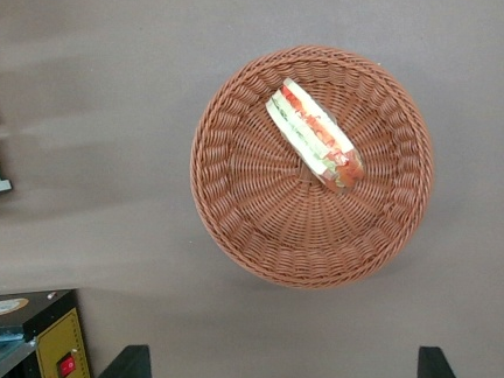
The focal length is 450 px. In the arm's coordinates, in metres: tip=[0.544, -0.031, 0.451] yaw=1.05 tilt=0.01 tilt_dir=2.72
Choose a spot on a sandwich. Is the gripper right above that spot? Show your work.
Sandwich: pixel (315, 134)
Spot straight below the gripper: (311, 197)
Error right in the image: about 0.008 m
Error up in the image: about 0.081 m
Image right, in the arm's axes = (cos(yaw), sin(yaw)) = (cos(1.05), sin(1.05)) = (0.498, 0.867)
Image up, in the arm's axes = (-sin(yaw), cos(yaw)) = (-0.867, 0.498)
Move = error right * image right + error up * image up = 0.008 * (0.498, 0.867) + 0.081 * (-0.867, 0.498) = (-0.066, 0.047) m
New position = tip + move = (0.544, -0.031) + (-0.066, 0.047) = (0.478, 0.016) m
Length of the move = sqrt((-0.066)^2 + 0.047^2) = 0.081 m
Lined up (within 0.02 m)? 0.081 >= 0.02, so no
